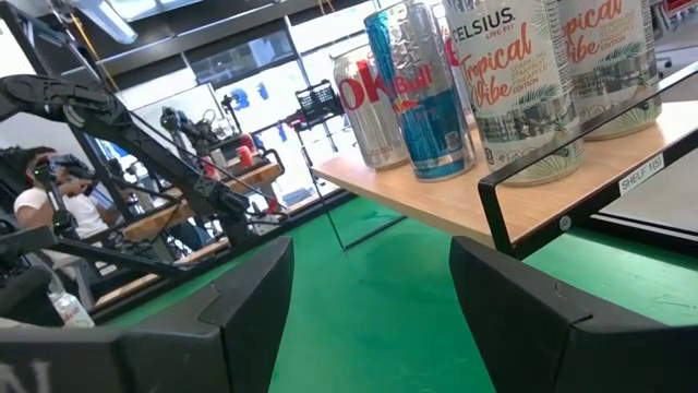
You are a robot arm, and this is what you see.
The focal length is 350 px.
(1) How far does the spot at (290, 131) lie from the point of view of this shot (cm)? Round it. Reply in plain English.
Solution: The camera is 313 centimeters from the spot at (290, 131).
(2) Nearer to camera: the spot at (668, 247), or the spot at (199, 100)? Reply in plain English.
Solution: That would be the spot at (668, 247).
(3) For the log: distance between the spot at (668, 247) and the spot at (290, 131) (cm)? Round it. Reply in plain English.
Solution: approx 297 centimeters
